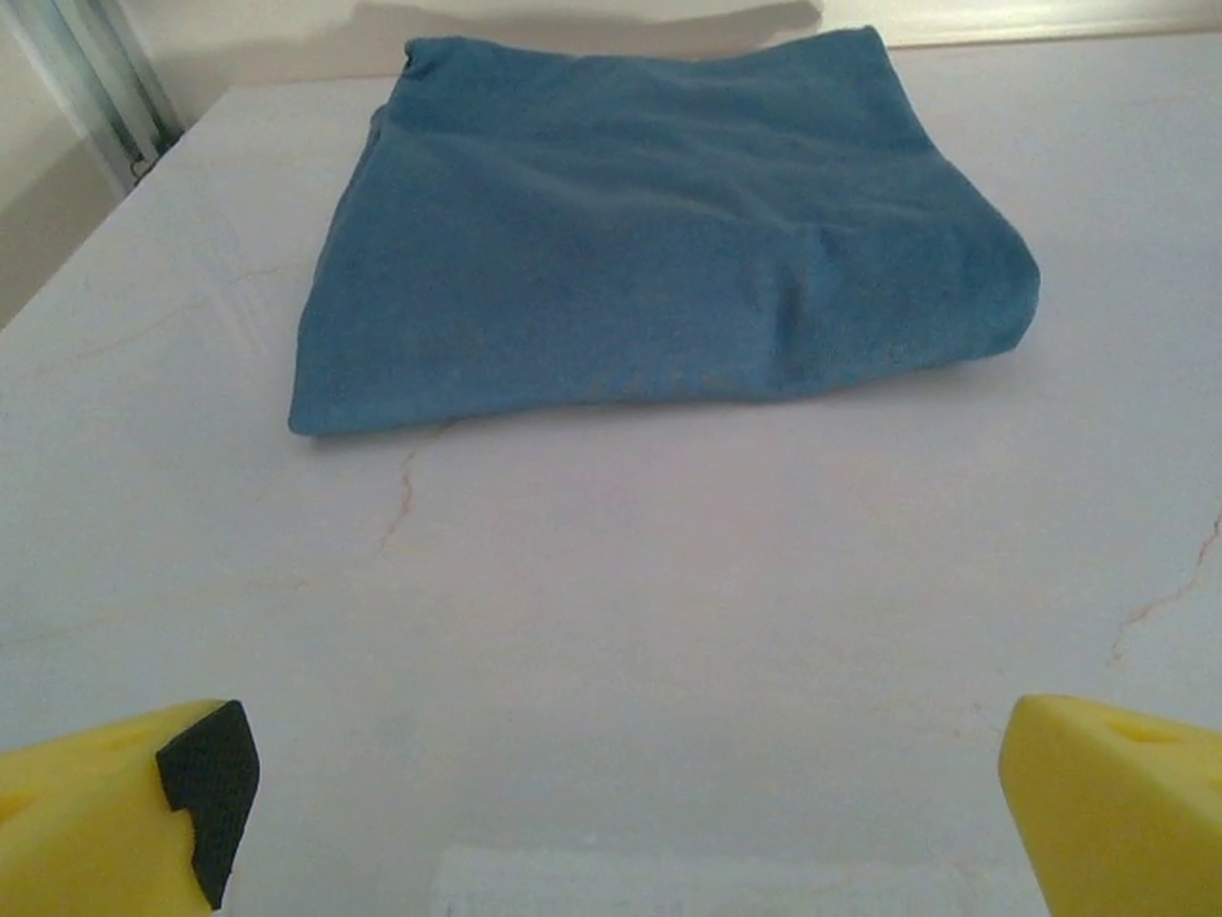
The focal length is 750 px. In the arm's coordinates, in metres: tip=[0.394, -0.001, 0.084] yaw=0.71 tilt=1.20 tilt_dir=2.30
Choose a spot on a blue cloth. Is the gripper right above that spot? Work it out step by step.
Blue cloth: pixel (566, 230)
Where the gripper would land: (645, 885)
Error right in the picture: about -0.018 m
Error up in the picture: about 0.175 m
Picture right, in the arm's axes = (cos(yaw), sin(yaw)) = (cos(0.71), sin(0.71)) = (0.758, 0.652)
Picture up, in the arm's axes = (-sin(yaw), cos(yaw)) = (-0.652, 0.758)
Move = error right * picture right + error up * picture up = -0.018 * (0.758, 0.652) + 0.175 * (-0.652, 0.758) = (-0.128, 0.121) m
Target = tip + move = (0.394, -0.001) + (-0.128, 0.121) = (0.266, 0.120) m
Length of the move = sqrt((-0.128)^2 + 0.121^2) = 0.176 m
Lined up (within 0.02 m)? 0.176 >= 0.02, so no
